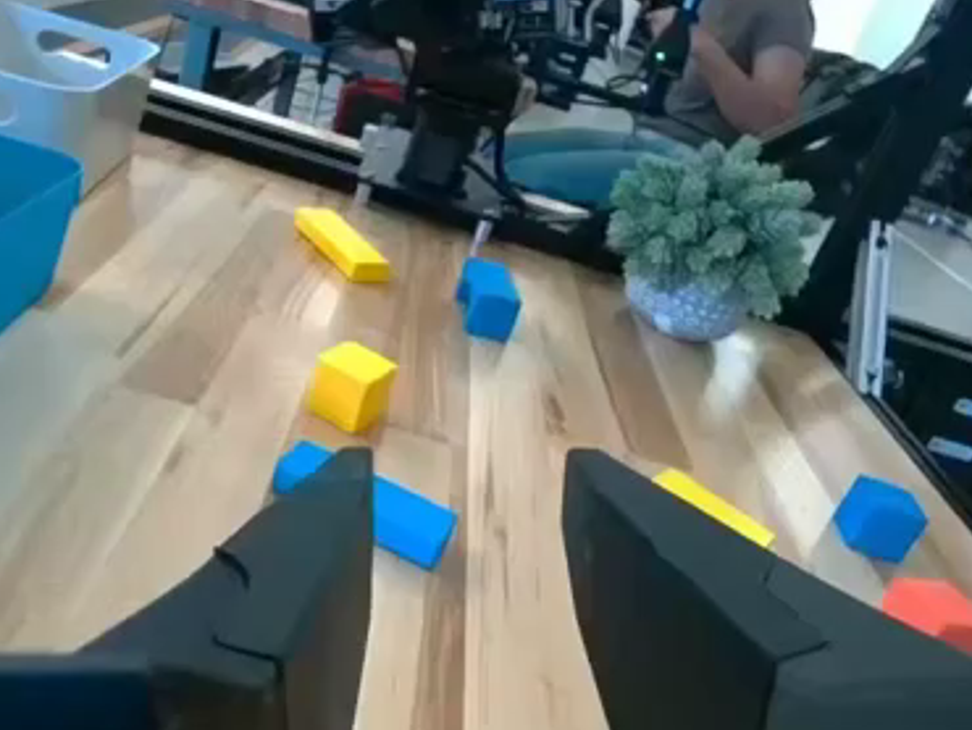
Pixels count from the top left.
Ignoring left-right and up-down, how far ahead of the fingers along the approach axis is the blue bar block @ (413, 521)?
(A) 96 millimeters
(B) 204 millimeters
(B) 204 millimeters
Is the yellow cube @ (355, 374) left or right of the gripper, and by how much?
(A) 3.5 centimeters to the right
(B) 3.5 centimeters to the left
(B) 3.5 centimeters to the left
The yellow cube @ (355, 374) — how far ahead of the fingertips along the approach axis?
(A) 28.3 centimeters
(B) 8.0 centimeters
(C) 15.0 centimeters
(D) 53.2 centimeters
(A) 28.3 centimeters
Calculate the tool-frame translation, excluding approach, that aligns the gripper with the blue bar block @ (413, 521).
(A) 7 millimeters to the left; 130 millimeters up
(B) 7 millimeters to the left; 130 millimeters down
(B) 7 millimeters to the left; 130 millimeters down
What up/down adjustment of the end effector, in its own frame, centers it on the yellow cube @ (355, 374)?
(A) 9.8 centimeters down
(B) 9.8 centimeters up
(A) 9.8 centimeters down
